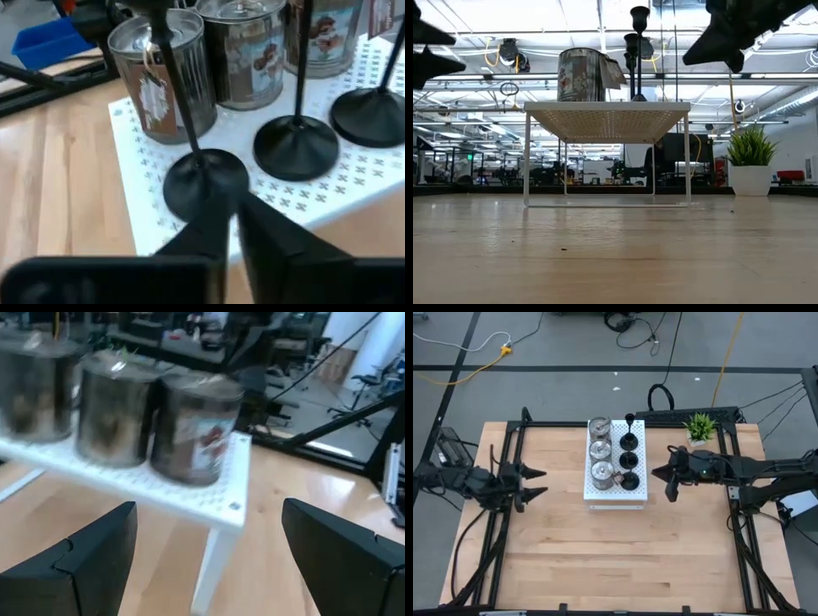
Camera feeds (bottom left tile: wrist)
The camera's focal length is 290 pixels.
Q1. Camera distance of the silver cups at pixel <109, 408>?
A: 43.4 cm B: 77.7 cm C: 139.2 cm D: 24.2 cm
A1. D: 24.2 cm

Q2. Okay, and how long is the silver cups at pixel <109, 408>?
A: 10.7 cm B: 18.1 cm
A2. A: 10.7 cm

Q3. how wide the silver cups at pixel <109, 408> is?
A: 6.5 cm B: 10.6 cm C: 4.0 cm
A3. A: 6.5 cm

